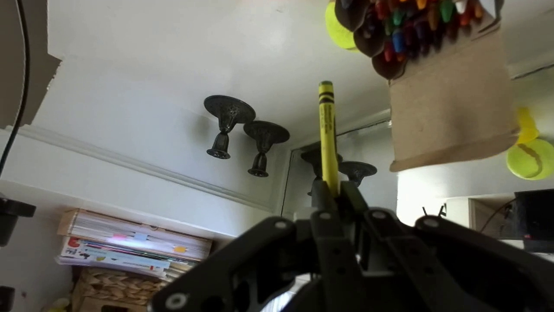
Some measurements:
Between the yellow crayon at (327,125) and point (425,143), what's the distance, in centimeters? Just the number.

6.3

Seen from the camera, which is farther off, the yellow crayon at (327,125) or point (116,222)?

point (116,222)

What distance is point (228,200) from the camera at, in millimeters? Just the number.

579

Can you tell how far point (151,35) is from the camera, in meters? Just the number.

0.417

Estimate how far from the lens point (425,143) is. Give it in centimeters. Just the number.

18.9

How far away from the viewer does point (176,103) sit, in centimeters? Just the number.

57.0

